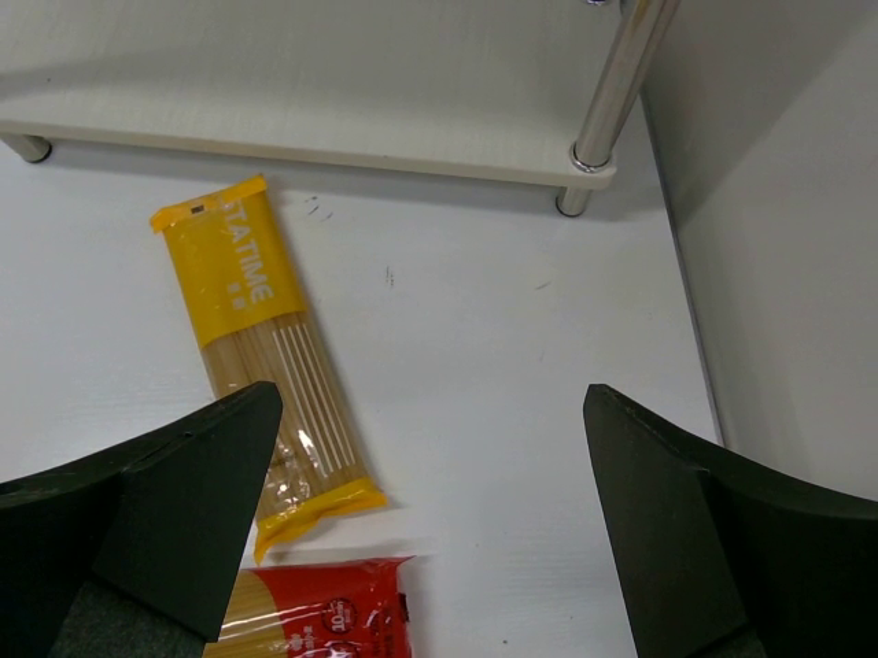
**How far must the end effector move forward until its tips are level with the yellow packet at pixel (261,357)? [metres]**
Approximately 0.146 m.

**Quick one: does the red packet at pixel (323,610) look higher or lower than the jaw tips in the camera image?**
In the camera image, the red packet at pixel (323,610) appears lower than the jaw tips.

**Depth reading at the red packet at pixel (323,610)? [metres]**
0.319 m, roughly.

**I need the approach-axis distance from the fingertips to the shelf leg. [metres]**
0.221 m ahead.

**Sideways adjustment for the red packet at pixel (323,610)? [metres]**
Roughly 0.071 m to the left for the red packet at pixel (323,610).

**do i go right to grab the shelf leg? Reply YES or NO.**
YES

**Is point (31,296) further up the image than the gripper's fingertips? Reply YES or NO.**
YES.

